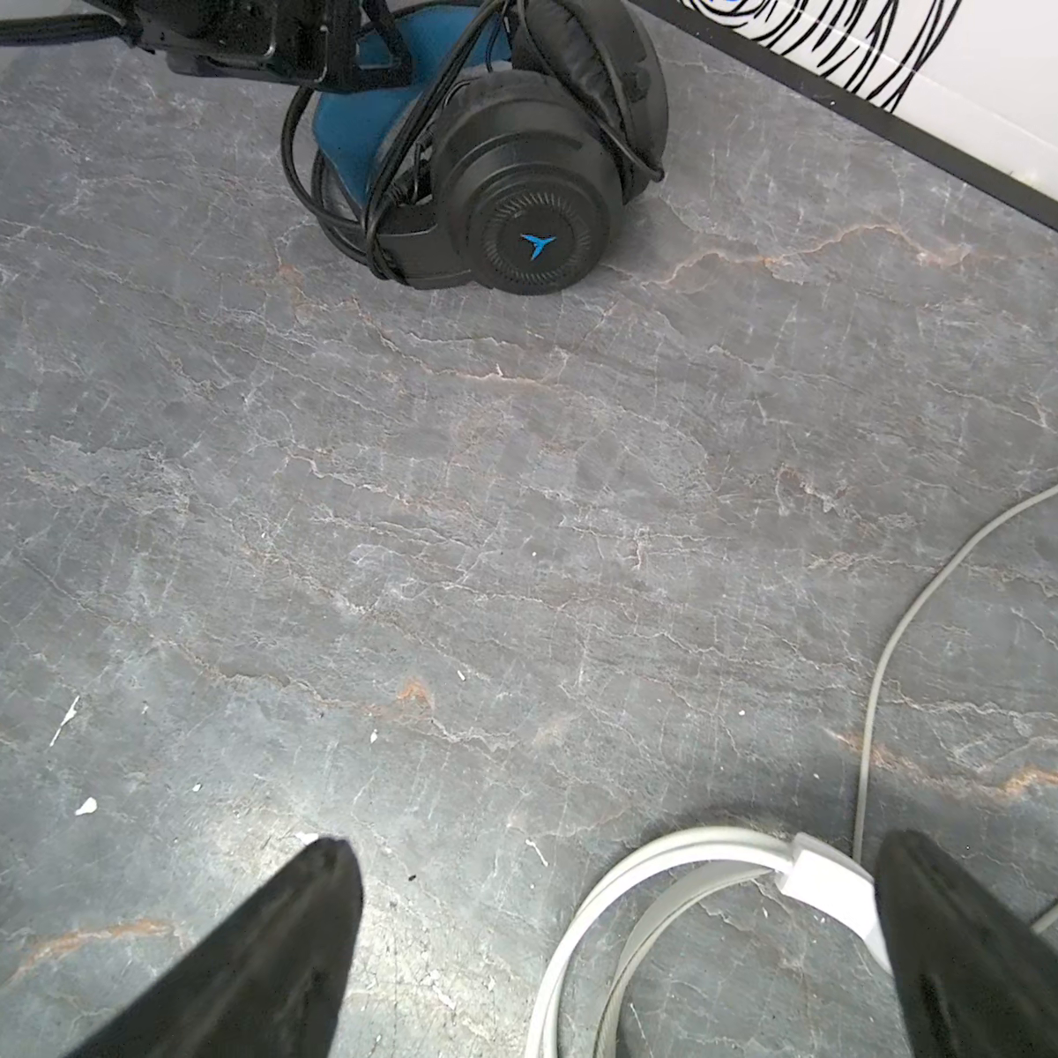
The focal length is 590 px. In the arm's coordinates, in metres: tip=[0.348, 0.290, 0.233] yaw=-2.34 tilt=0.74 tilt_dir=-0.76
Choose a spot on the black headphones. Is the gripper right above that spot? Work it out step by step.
Black headphones: pixel (479, 170)
Spot straight below the gripper: (613, 751)
Offset right in the image: about -0.062 m
Offset up in the image: about 0.249 m
Image right, in the arm's axes = (cos(yaw), sin(yaw)) = (cos(-2.34), sin(-2.34)) = (-0.696, -0.718)
Image up, in the arm's axes = (-sin(yaw), cos(yaw)) = (0.718, -0.696)
Move = offset right * image right + offset up * image up = -0.062 * (-0.696, -0.718) + 0.249 * (0.718, -0.696) = (0.222, -0.129) m
Goal = tip + move = (0.348, 0.290) + (0.222, -0.129) = (0.570, 0.161) m
Length of the move = sqrt(0.222^2 + (-0.129)^2) = 0.257 m
Lined up (within 0.02 m)? 0.257 >= 0.02, so no
